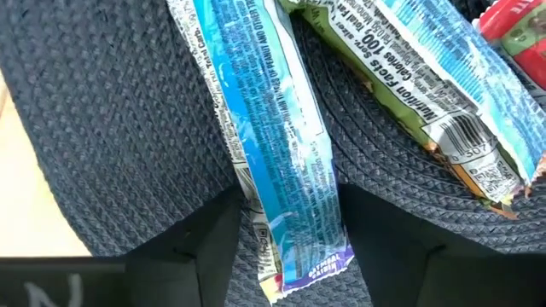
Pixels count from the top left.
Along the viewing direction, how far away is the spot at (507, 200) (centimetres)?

10.0 centimetres

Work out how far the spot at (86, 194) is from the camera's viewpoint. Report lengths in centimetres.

10.3 centimetres

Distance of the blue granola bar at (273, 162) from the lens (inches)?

3.3 inches

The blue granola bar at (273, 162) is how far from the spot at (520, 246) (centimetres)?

11.1 centimetres

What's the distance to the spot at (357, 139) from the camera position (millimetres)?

102 millimetres

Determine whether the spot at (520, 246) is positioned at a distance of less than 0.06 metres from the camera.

no

